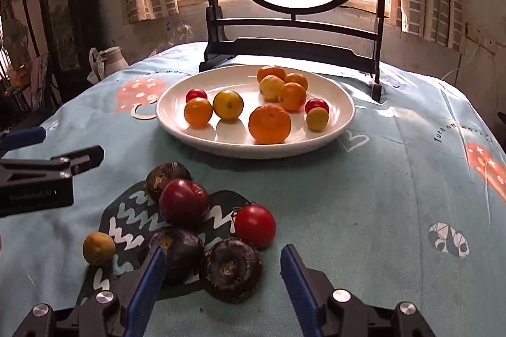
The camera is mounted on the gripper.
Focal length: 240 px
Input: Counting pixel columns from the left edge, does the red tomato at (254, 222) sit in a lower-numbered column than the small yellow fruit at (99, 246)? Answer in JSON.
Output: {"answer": "no"}
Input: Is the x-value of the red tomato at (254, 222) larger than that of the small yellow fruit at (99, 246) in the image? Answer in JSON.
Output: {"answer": "yes"}
